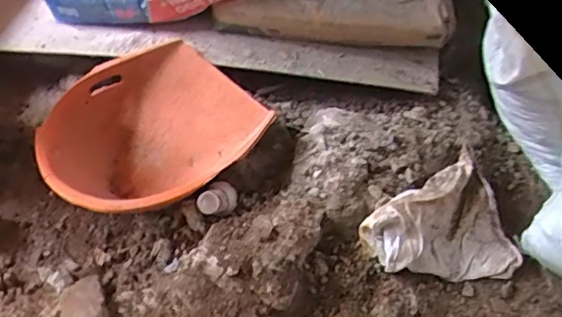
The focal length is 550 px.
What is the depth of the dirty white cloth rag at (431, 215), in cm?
99.5
